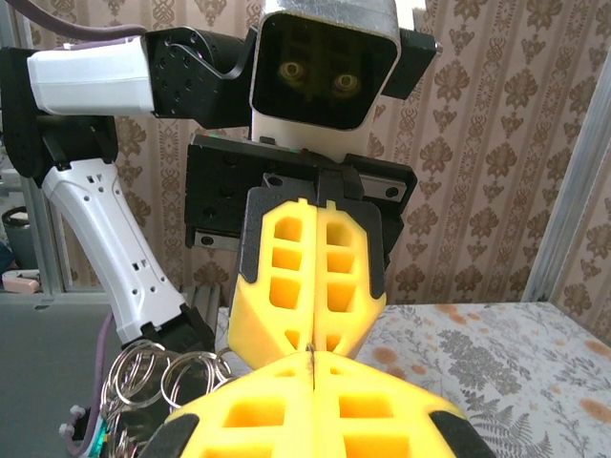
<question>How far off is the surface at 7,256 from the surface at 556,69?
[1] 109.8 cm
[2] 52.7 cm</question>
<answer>1</answer>
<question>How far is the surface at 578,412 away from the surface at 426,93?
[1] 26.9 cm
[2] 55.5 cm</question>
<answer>2</answer>
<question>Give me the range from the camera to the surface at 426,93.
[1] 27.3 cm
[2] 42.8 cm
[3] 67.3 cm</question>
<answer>3</answer>
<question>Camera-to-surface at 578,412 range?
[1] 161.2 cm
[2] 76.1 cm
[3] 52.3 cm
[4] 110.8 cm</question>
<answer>3</answer>
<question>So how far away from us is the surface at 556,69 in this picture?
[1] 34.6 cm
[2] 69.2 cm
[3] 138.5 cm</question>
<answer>2</answer>
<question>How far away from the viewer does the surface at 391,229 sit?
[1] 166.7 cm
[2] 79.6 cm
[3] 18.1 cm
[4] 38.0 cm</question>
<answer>3</answer>
